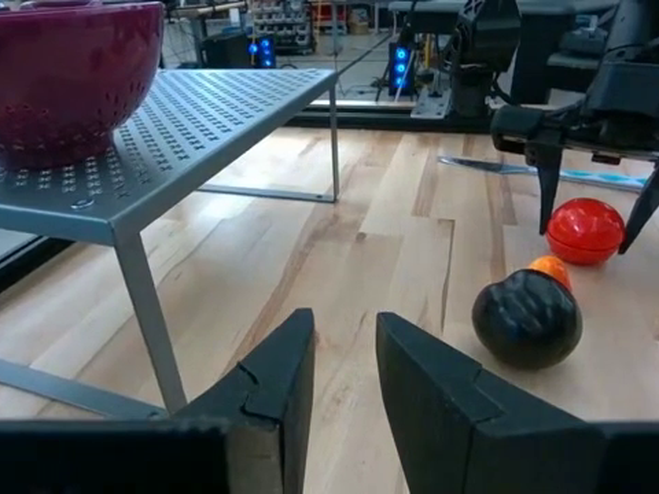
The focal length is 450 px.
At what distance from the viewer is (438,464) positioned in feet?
0.229

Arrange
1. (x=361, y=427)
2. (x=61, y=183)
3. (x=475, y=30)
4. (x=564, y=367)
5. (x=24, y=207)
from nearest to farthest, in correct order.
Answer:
(x=24, y=207), (x=61, y=183), (x=361, y=427), (x=564, y=367), (x=475, y=30)

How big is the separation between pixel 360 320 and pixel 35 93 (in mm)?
232

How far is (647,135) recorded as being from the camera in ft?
1.155

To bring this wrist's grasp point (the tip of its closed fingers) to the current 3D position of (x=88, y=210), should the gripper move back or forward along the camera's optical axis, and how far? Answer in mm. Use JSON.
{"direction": "forward", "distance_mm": 68}

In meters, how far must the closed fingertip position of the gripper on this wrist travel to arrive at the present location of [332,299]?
0.229

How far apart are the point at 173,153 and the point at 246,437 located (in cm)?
22.0

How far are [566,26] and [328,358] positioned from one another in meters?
0.815

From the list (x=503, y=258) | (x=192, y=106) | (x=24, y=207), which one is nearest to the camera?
(x=24, y=207)

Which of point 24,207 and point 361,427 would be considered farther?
point 361,427

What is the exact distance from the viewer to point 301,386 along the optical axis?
0.074 metres

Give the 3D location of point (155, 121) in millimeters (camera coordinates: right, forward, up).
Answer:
(-116, 291, 84)

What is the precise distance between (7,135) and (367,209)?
0.335 m

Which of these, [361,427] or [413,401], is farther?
[361,427]

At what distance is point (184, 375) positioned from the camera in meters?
0.276

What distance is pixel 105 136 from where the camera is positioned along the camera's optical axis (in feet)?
0.788

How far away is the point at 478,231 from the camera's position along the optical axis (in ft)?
1.383

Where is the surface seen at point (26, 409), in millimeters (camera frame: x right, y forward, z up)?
(-182, 253, -98)

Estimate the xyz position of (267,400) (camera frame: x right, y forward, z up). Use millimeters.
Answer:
(-9, 63, -22)

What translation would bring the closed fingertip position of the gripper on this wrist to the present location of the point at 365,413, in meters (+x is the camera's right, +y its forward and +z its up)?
(0.016, 0.138, -0.073)

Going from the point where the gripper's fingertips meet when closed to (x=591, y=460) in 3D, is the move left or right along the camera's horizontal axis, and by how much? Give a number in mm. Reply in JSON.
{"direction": "right", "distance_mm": 18}

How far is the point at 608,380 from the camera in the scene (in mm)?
264

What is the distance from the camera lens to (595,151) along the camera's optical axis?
381mm

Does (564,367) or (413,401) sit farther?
(564,367)

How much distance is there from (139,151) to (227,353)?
5.49 inches

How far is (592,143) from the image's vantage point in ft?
1.234

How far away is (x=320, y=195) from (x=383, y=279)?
170 millimetres
